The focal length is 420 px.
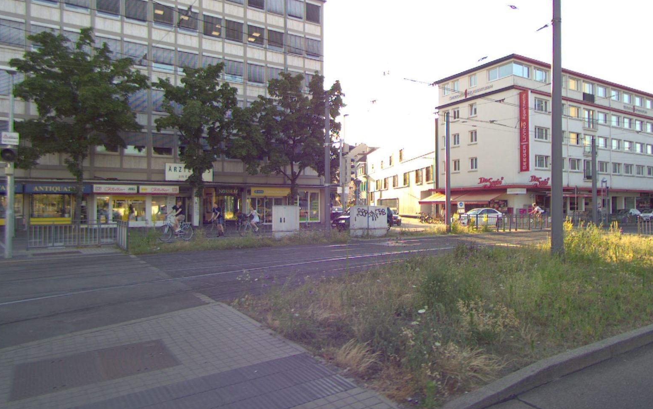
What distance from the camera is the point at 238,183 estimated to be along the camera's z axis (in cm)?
3241

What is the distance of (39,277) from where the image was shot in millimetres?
8841

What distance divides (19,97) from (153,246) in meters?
20.2

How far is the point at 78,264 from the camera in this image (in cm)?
1087

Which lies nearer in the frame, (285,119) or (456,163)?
(285,119)

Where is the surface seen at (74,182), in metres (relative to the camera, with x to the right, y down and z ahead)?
(-16.15, -1.39, 27.27)

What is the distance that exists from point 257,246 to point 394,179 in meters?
53.0

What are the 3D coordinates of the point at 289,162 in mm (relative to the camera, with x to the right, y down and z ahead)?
(-2795, -3037, 31530)

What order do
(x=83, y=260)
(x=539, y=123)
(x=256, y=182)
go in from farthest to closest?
(x=539, y=123)
(x=256, y=182)
(x=83, y=260)

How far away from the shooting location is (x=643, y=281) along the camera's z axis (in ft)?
23.8

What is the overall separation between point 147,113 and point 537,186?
118 feet

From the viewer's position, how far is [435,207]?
49328mm

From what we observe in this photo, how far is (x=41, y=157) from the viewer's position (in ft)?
91.0

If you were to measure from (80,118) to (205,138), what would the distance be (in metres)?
7.17

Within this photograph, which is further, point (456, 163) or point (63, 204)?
point (456, 163)

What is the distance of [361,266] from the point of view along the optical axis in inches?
410

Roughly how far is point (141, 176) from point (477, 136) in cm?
3264

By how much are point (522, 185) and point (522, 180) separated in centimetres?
227

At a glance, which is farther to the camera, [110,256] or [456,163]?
[456,163]

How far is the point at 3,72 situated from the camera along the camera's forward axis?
26705mm

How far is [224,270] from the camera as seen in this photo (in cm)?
983

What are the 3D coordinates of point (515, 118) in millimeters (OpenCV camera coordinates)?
(18686, -8173, 40427)

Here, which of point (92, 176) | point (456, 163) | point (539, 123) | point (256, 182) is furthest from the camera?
point (456, 163)
